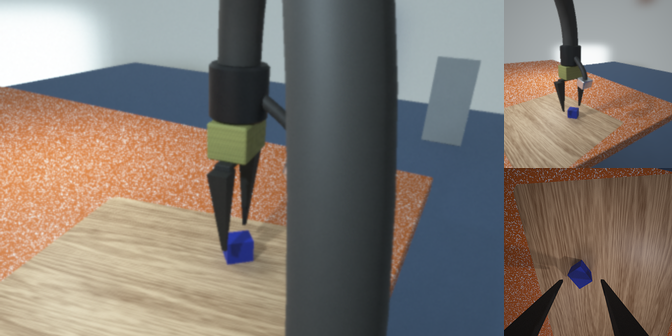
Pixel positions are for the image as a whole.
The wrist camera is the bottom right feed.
From where the picture was taken, the spot at 649,231 is about 0.127 m away.
The distance between the lens and the block at 580,274 is 0.113 m.
From where the picture was taken, the spot at 583,191 is about 0.110 m away.
As far as I can tell, the spot at 569,264 is 0.140 m from the camera.
The camera's distance to the spot at 643,268 comes out to 0.145 m.
The estimated depth of the spot at 523,196 from the camera is 0.111 m.
